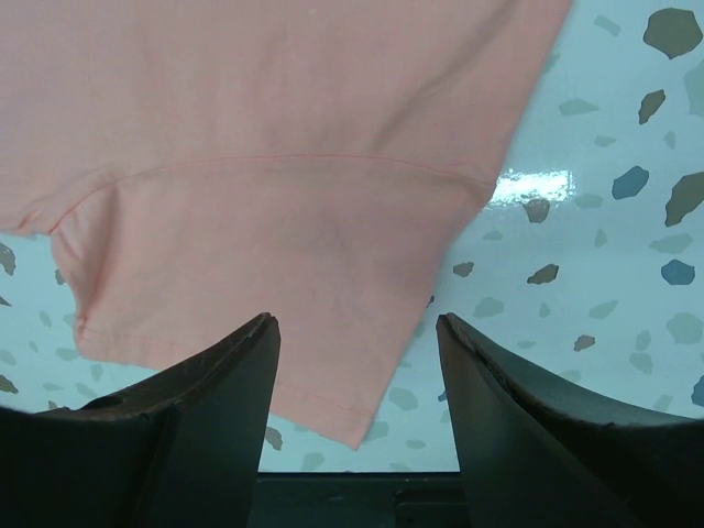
[request] Quick one: fingertip distance to the pink cloth at (226, 162)?
[reply] around 0.109 m
